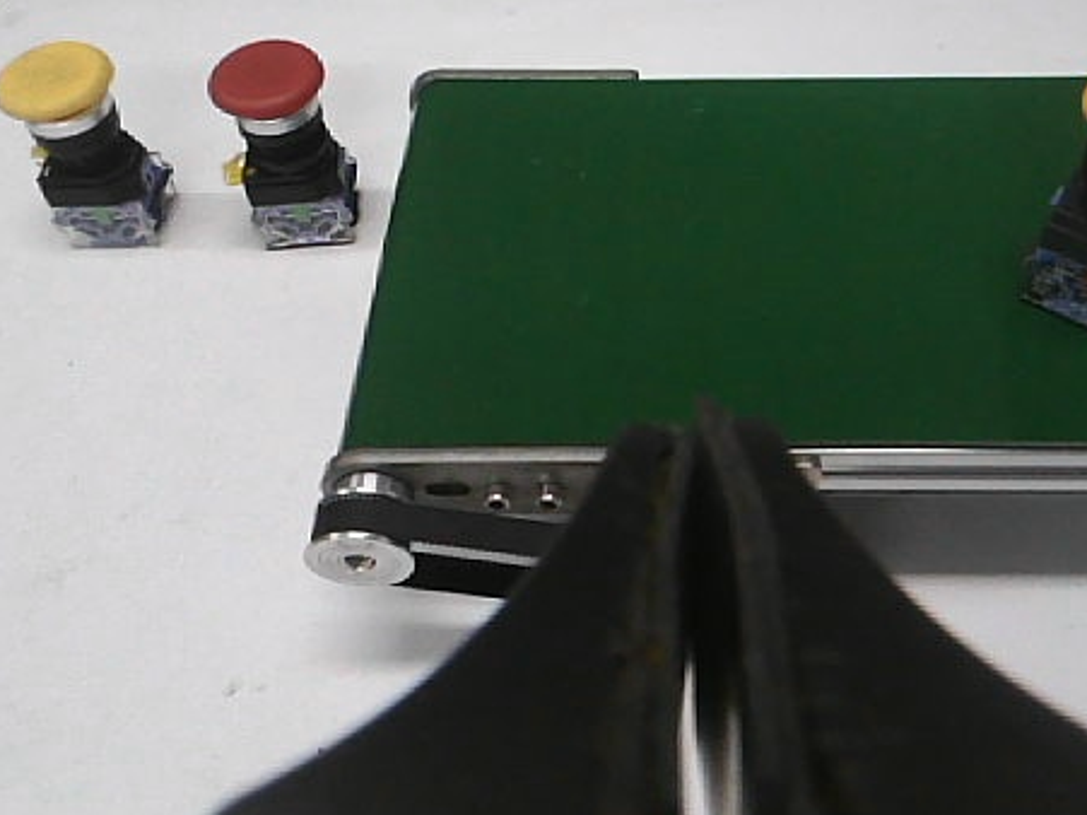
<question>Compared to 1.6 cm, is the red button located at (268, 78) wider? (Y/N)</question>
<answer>Y</answer>
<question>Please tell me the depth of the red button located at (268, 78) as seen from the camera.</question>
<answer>Around 40.7 cm</answer>
